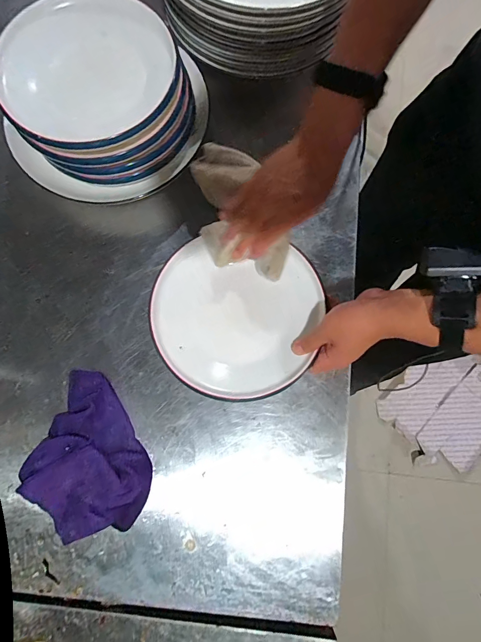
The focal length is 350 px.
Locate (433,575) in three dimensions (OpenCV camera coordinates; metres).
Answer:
(0.620, 0.817, 1.133)

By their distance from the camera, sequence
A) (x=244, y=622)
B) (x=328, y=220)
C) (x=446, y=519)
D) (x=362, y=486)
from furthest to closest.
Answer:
(x=362, y=486)
(x=446, y=519)
(x=328, y=220)
(x=244, y=622)

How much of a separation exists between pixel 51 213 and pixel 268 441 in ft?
1.58

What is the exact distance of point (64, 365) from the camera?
1.644 feet

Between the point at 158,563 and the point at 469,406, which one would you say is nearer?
the point at 158,563

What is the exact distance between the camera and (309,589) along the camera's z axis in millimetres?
452

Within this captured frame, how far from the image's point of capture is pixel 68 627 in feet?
1.43

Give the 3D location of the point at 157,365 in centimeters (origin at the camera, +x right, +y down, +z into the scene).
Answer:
(-11.8, 6.3, 50.3)

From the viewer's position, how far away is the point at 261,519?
0.47 m

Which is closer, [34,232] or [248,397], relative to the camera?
[248,397]

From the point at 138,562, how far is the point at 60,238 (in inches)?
18.61

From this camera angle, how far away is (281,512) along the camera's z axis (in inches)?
18.48

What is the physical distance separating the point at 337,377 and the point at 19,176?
1.938ft

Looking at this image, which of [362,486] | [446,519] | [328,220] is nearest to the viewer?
[328,220]

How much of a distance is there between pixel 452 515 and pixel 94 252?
149.5 cm

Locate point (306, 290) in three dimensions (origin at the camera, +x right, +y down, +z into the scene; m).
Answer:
(0.091, -0.041, 0.485)

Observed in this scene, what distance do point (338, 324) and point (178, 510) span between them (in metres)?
0.32

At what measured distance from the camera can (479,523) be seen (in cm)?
126.2

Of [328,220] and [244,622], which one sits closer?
[244,622]

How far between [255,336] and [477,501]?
54.18 inches

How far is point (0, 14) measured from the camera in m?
0.63

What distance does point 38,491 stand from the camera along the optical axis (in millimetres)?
448

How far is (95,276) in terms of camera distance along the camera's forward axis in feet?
1.78
